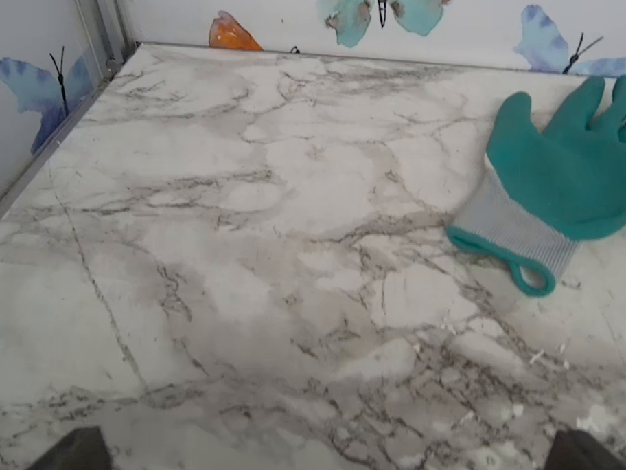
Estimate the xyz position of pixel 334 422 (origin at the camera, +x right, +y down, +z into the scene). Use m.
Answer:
(0.010, 0.080, 0.223)

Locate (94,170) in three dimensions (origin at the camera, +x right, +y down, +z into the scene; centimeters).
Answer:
(-15.5, -4.4, 32.9)

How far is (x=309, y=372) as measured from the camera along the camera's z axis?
238 millimetres

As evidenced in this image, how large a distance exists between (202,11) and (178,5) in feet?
0.08

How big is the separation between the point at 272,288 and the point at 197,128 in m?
0.16

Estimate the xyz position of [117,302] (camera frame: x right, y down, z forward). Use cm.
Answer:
(-10.8, 3.4, 26.3)

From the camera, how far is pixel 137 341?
9.78 inches

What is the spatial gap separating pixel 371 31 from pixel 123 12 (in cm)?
25.6

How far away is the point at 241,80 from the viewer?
0.40 meters

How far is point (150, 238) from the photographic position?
0.29m

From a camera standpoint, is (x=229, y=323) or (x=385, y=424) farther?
(x=229, y=323)

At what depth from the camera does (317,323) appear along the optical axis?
0.25 meters

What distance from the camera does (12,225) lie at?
11.68 inches

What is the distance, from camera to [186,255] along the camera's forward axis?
0.926ft

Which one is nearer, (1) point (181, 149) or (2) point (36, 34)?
(1) point (181, 149)

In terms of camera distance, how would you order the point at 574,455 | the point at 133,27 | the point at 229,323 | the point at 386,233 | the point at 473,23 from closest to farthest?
the point at 574,455
the point at 229,323
the point at 386,233
the point at 473,23
the point at 133,27

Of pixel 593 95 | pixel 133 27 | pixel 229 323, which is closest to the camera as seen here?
pixel 229 323

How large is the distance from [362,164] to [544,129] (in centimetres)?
13.9

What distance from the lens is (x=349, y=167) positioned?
330 mm

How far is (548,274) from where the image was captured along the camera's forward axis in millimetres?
251

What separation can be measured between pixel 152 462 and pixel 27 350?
0.09 m

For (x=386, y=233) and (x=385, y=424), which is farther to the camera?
(x=386, y=233)

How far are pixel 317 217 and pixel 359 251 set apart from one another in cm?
3.6
